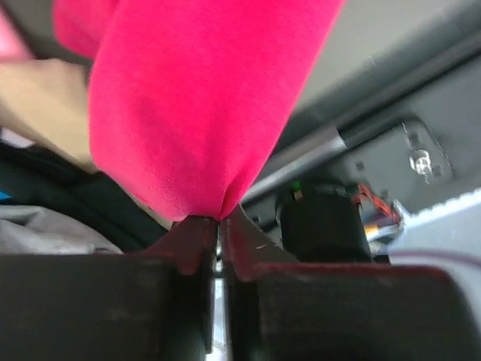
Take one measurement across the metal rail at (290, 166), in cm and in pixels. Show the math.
Real size: about 2.4 cm
Opposite edges: (282, 152), (296, 177)
Apparent size = sqrt((296 - 282)^2 + (177 - 152)^2) = 29 px
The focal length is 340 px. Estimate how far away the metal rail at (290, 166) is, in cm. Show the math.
Depth = focal length * real size / apparent size = 340 * 2.4 / 29 = 28.1 cm
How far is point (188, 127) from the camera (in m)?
0.126
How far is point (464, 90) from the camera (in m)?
0.213
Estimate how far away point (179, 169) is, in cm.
12.4
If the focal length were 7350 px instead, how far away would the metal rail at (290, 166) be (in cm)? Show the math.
Depth = focal length * real size / apparent size = 7350 * 2.4 / 29 = 608.3 cm
